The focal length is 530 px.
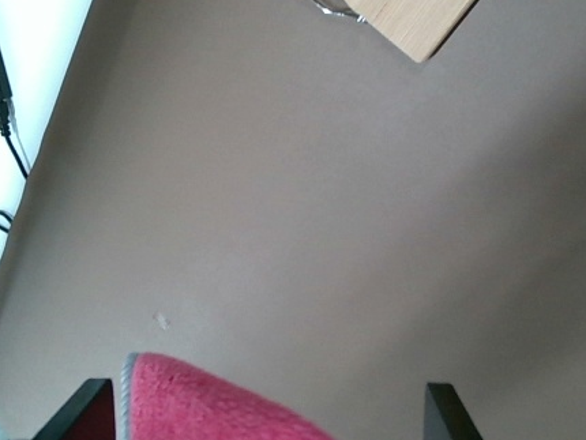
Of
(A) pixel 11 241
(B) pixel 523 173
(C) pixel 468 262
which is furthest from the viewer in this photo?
(A) pixel 11 241

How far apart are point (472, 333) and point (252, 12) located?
1.245 ft

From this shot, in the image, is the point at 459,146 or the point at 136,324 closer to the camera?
the point at 459,146

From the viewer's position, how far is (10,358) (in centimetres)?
103.0

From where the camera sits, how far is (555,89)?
401 mm

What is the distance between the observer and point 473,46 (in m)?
0.417

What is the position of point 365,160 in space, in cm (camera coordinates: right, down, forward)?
(7.0, -5.8, 50.3)

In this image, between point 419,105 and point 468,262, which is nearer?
point 419,105

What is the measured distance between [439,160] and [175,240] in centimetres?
35.8

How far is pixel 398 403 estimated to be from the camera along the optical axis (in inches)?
23.79

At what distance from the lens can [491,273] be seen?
48.7 cm

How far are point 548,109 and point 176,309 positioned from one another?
0.527 metres

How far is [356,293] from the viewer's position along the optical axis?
571mm

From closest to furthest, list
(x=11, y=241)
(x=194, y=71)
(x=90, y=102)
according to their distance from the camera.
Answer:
(x=194, y=71) → (x=90, y=102) → (x=11, y=241)

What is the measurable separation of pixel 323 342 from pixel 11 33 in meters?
0.554

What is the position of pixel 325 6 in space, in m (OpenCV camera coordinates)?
(0.028, -0.190, 0.460)

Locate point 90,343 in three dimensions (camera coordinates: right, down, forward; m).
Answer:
(-0.328, 0.201, 0.869)

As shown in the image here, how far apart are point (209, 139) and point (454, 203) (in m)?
0.274

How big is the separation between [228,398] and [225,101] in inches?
16.91

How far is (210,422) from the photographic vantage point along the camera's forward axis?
0.160 m

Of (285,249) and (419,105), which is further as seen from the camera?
(285,249)

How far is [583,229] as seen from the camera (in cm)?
43.3

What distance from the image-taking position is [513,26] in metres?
0.398
